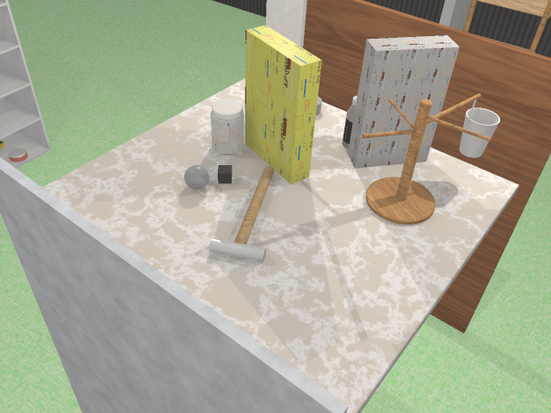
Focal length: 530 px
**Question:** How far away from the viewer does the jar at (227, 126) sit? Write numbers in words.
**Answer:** One hundred twenty-four centimetres

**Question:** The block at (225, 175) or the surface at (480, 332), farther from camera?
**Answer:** The surface at (480, 332)

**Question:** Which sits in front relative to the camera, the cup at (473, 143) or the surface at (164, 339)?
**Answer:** The surface at (164, 339)

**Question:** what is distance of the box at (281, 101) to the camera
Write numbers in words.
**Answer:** One hundred thirteen centimetres

